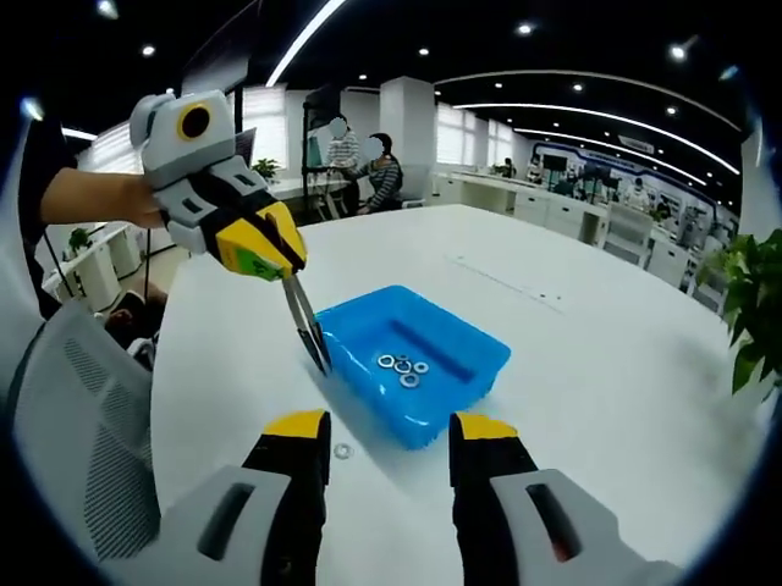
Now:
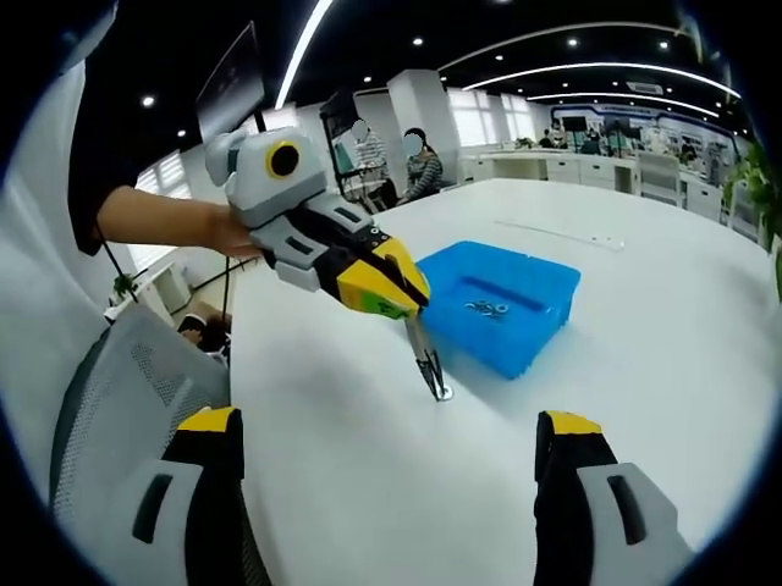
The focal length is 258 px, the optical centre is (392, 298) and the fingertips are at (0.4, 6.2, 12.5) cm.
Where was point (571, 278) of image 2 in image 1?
[499, 354]
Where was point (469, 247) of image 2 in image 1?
[402, 293]
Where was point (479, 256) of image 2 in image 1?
[410, 306]
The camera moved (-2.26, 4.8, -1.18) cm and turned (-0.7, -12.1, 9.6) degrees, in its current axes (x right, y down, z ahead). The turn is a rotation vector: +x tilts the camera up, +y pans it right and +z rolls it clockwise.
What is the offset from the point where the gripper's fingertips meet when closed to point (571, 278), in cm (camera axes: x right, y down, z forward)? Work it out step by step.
In image 1: (499, 354)
Lens distortion: too large to triangulate
Depth by eye: about 20.6 cm
Right of the camera: about 17.3 cm
Down from the camera: about -1.9 cm
From the fingertips = (right, down, depth) - fingertips = (17.3, -1.9, 20.6) - (0.4, 6.2, 12.5) = (16.9, -8.1, 8.1) cm
Would closing now pinch that exact spot? no
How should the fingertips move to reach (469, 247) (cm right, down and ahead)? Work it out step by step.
In image 1: (402, 293)
Lens distortion: too large to triangulate
Depth by eye: about 32.1 cm
Right of the camera: about 10.1 cm
Down from the camera: about -6.7 cm
From the fingertips = (right, down, depth) - fingertips = (10.1, -6.7, 32.1) - (0.4, 6.2, 12.5) = (9.7, -12.9, 19.6) cm
Would closing now pinch that exact spot? no
